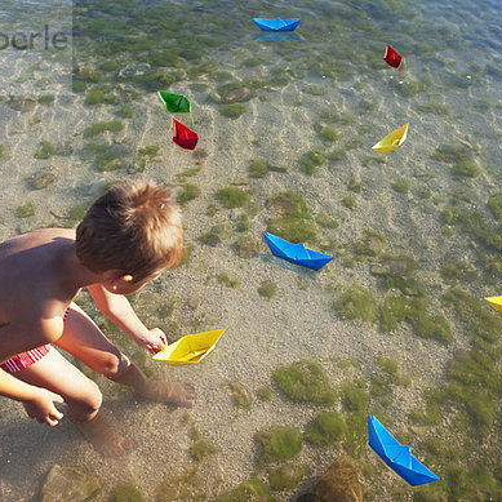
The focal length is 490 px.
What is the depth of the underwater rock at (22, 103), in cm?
548.0
